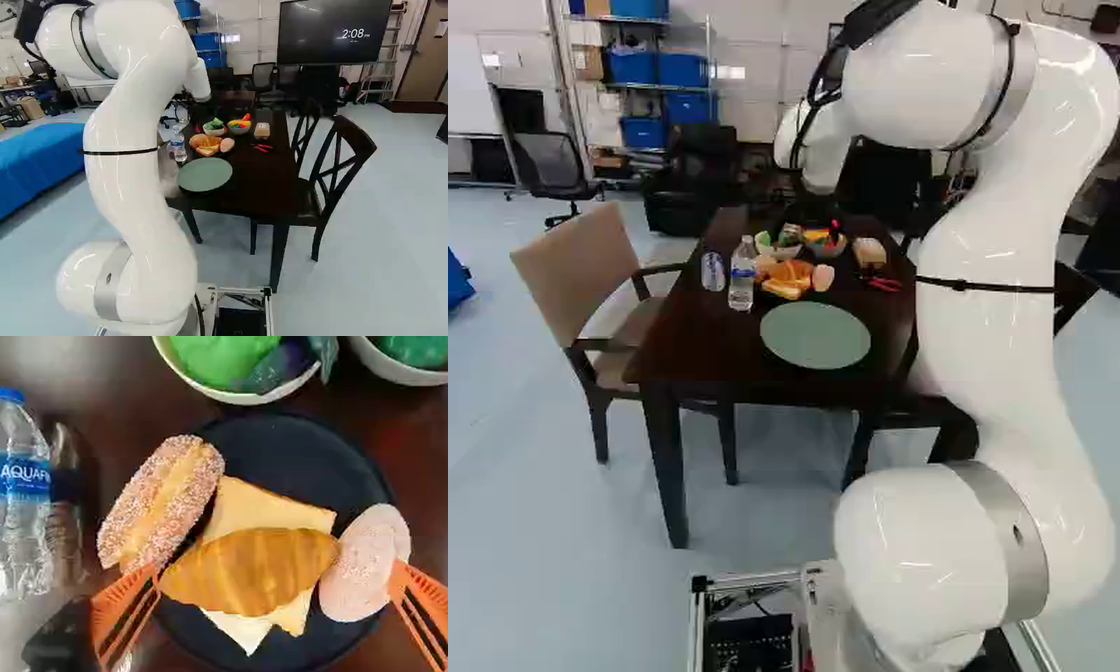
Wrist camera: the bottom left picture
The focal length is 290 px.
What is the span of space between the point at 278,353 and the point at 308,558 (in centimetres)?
15.4

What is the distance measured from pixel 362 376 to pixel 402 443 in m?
0.08

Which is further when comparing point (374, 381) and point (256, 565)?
point (374, 381)

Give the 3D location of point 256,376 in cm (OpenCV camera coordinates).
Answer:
(2.3, -8.9, 20.6)

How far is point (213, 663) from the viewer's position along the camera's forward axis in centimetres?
27.9

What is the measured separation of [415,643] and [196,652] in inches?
8.36

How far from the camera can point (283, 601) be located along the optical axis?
0.712 ft

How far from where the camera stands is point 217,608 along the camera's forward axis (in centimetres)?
22.9

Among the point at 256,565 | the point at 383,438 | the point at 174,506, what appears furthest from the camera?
the point at 383,438

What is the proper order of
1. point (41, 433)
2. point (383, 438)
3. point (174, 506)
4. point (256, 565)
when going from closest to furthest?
point (256, 565), point (174, 506), point (383, 438), point (41, 433)

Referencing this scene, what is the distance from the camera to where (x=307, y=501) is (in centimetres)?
28.4

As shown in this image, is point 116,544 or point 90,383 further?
point 90,383

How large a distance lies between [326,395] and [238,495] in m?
0.14

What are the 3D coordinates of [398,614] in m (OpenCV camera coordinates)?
(0.170, 0.109, 0.263)

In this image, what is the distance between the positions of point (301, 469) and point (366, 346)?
0.12 metres

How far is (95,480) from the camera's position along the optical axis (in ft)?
1.08

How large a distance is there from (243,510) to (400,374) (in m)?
0.18

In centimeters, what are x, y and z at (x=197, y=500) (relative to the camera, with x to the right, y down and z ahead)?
(-2.1, -0.3, 25.3)

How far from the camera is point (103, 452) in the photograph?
32.8cm

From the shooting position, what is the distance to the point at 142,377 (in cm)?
32.7

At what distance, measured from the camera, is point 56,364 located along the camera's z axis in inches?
13.57

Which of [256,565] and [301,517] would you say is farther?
[301,517]

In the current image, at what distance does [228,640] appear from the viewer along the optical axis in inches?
11.18
